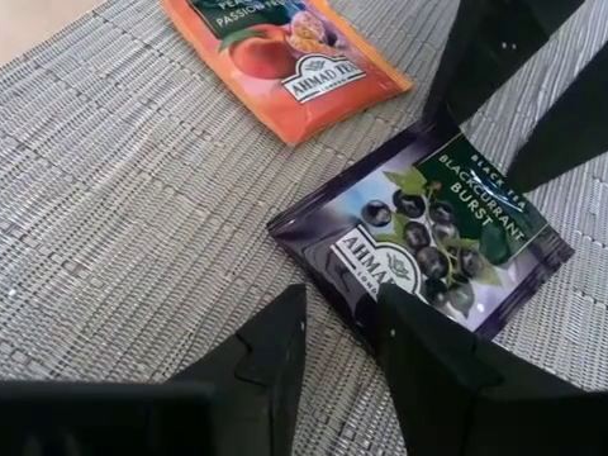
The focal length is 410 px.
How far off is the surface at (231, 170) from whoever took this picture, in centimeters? 13.9 centimeters
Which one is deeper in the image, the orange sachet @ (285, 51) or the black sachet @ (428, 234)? the orange sachet
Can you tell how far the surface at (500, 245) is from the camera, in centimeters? 13.4 centimeters
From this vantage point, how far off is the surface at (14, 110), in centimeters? 13.0 centimeters
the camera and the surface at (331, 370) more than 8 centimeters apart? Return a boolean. true
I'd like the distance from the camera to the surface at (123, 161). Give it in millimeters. 131 millimeters
